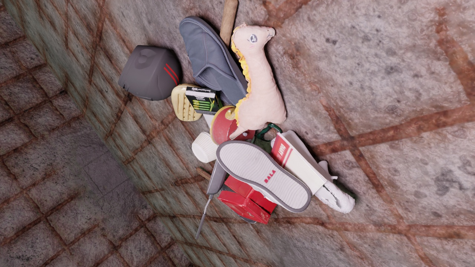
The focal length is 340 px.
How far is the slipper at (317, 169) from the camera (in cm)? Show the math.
Edge pixels: (281, 138), (354, 206)
True span parallel to the image plane ≈ 24.2 cm
Span in the image = √((354 − 281)² + (206 − 138)²) = 100 px
Depth = focal length × true span ÷ span in the image = 340 × 24.2 ÷ 100 = 82.3 cm
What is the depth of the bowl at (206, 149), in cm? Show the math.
Edge pixels: (197, 136), (214, 160)
True span parallel to the image plane ≈ 10.9 cm
Span in the image = √((214 − 197)² + (160 − 136)²) = 29 px
Depth = focal length × true span ÷ span in the image = 340 × 10.9 ÷ 29 = 127.8 cm
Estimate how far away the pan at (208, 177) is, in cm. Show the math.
Edge pixels: (199, 166), (253, 224)
True span parallel to the image plane ≈ 31.1 cm
Span in the image = √((253 − 199)² + (224 − 166)²) = 79 px
Depth = focal length × true span ÷ span in the image = 340 × 31.1 ÷ 79 = 133.8 cm
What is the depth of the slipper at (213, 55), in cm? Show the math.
Edge pixels: (183, 18), (235, 105)
True span parallel to the image plane ≈ 24.9 cm
Span in the image = √((235 − 183)² + (105 − 18)²) = 101 px
Depth = focal length × true span ÷ span in the image = 340 × 24.9 ÷ 101 = 83.8 cm
